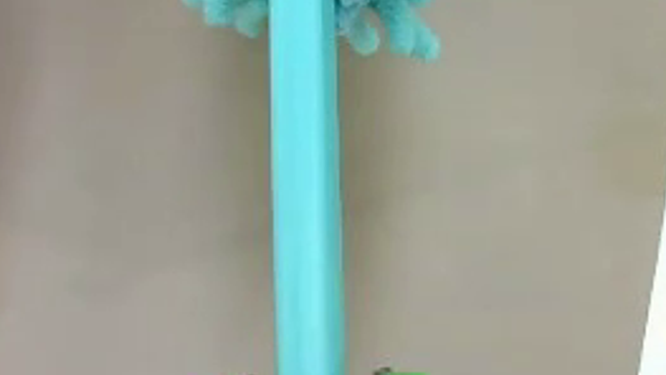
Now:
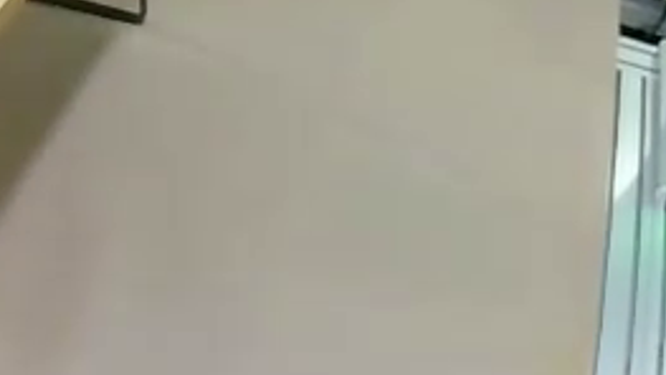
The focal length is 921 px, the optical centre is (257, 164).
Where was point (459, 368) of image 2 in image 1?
[507, 176]
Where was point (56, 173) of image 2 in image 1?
out of view
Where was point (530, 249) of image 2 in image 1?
out of view
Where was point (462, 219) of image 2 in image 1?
out of view
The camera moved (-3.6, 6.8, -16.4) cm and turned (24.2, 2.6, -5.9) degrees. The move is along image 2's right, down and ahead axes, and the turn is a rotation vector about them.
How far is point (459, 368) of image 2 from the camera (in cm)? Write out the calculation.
Match in image 1: (507, 176)
Lens distortion: too large to triangulate
Depth ≈ 56.2 cm
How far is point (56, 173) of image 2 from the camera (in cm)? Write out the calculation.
Match in image 1: out of view, so can't triangulate
Depth ≈ 64.4 cm
